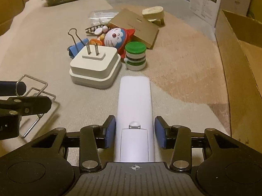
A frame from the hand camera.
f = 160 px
> What's the distance from my viewpoint to the open cardboard box @ <260, 67>? Tell me briefly.
Its depth is about 23.6 centimetres.
> How long do you think the small green-lidded jar @ <135, 58> is? Tell me briefly.
Approximately 4.3 centimetres.
> How far off is the white remote control @ <134, 104> from whoever took this picture? Tell me briefly.
It's about 14.7 centimetres away.
> What is the depth value of the round cat-face toy @ <116, 37>? Tell me briefly.
That's 22.1 centimetres.
> If I drew a straight line from the table @ <31, 47> to the white plug adapter @ <96, 67>, how long would it be? Tell me briefly.
Approximately 21.0 centimetres.
> Need depth of the small green-lidded jar @ <135, 58> from the camera. Tell me briefly.
Somewhere near 21.1 centimetres.
> narrower than 4 centimetres, the small green-lidded jar @ <135, 58>? Answer yes or no.
yes
